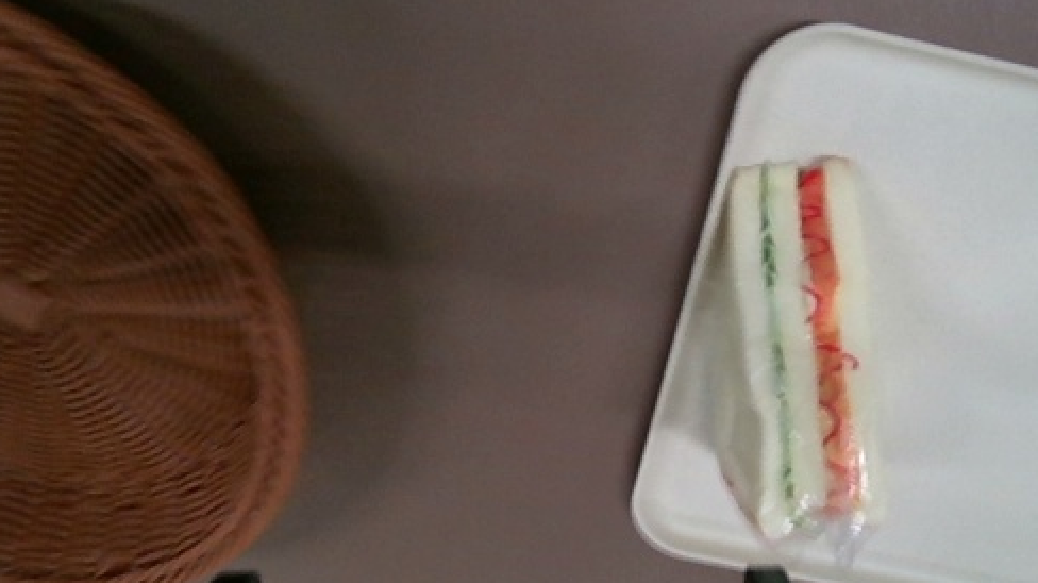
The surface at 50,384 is 0.6 in above the tabletop.
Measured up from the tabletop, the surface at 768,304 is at 2.0 in.
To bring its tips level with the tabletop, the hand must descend 8.5 in.
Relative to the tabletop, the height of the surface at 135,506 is 0.9 in.
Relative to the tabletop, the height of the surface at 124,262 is 0.7 in.
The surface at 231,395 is 0.7 in above the tabletop.
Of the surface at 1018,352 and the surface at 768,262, the surface at 768,262 is higher.
